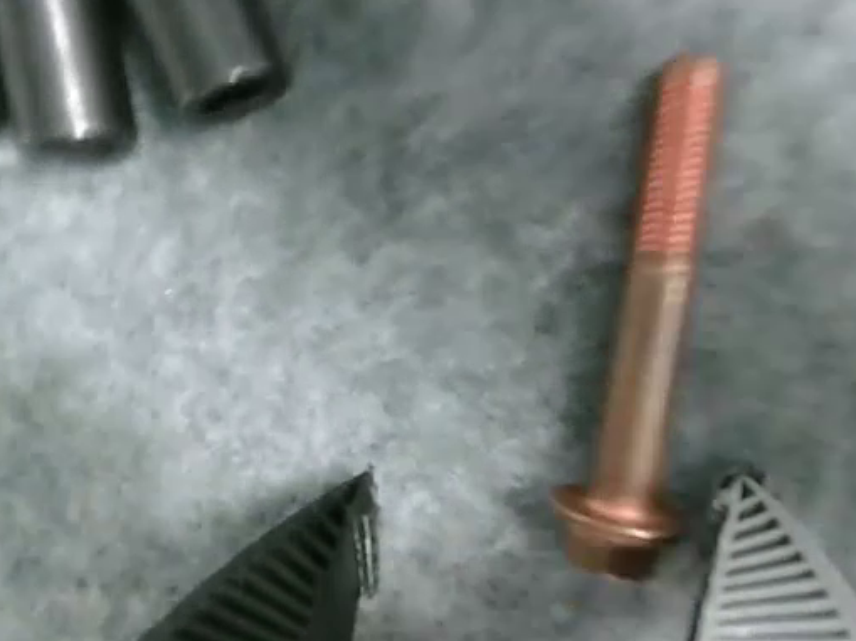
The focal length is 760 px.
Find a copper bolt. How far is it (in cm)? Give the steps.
Pixel: (648, 318)
Opposite edges: (609, 572), (660, 75)
Apparent size = sqrt((660 - 609)^2 + (572 - 75)^2) = 500 px
Real size: about 7.5 cm
Distance = focal length * real size / apparent size = 760 * 7.5 / 500 = 11.4 cm
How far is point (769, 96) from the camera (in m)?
0.11
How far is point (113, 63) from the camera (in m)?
0.12
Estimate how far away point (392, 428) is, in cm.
13.4
